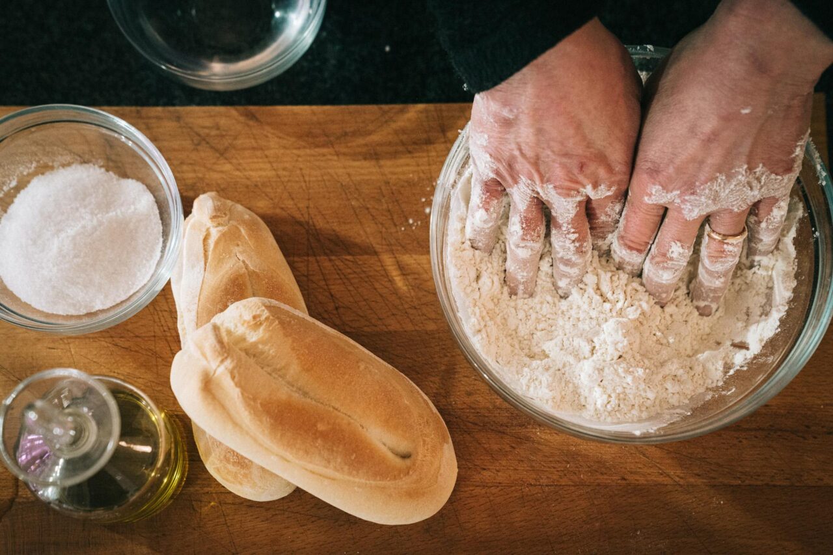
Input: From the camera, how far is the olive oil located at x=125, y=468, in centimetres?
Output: 50.8cm
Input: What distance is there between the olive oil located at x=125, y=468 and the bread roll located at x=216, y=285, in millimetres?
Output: 120mm
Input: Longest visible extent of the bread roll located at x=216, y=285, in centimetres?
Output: 18.1cm
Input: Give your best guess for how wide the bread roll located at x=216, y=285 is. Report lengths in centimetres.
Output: 7.5cm
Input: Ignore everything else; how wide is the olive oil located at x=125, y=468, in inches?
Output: 3.4in
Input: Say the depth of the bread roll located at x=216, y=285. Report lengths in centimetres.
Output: 50.9cm
